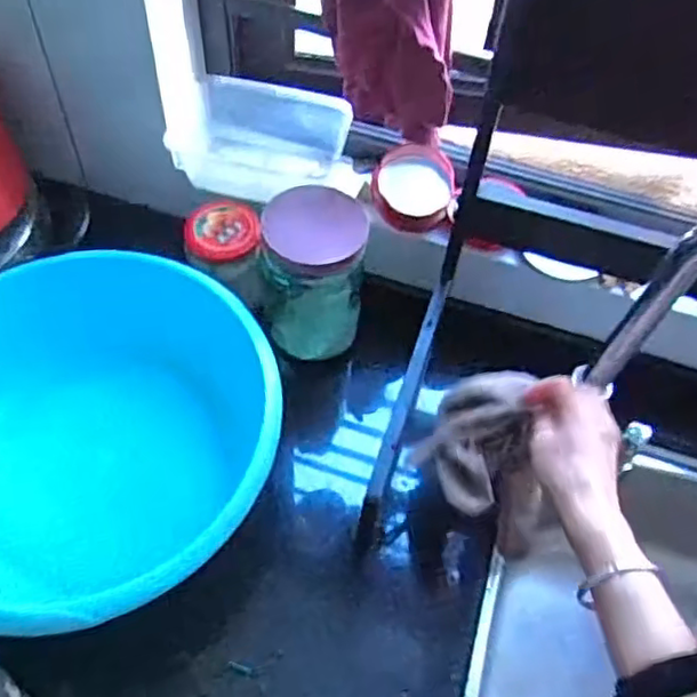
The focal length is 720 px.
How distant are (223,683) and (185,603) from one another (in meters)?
0.072

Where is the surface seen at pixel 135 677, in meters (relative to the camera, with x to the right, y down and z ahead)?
(-0.170, 0.262, 0.594)

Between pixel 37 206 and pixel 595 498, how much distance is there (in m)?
0.569

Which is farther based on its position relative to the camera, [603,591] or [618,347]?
[618,347]

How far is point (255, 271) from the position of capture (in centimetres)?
69.4

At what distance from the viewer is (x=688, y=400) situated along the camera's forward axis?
79.3 centimetres

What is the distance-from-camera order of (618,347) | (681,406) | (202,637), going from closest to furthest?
(618,347) < (202,637) < (681,406)

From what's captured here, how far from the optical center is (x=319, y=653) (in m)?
0.599

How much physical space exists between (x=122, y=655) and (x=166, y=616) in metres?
0.043

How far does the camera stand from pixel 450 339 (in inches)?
34.30

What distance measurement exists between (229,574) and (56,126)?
0.469 meters

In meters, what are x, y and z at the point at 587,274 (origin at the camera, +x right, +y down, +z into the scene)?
(0.213, -0.066, 0.636)

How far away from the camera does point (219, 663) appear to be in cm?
60.3

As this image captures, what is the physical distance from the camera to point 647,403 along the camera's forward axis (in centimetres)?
84.1

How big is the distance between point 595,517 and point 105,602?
0.338m

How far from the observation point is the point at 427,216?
26.27 inches

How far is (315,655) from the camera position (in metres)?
0.598

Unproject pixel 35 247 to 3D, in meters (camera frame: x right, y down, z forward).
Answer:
(-0.304, -0.099, 0.701)

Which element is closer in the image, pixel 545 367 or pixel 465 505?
pixel 465 505

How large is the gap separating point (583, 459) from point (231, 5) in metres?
0.497

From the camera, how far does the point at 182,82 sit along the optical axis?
0.654 metres

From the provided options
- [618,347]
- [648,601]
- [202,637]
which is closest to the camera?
[648,601]

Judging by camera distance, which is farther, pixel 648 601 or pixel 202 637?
pixel 202 637
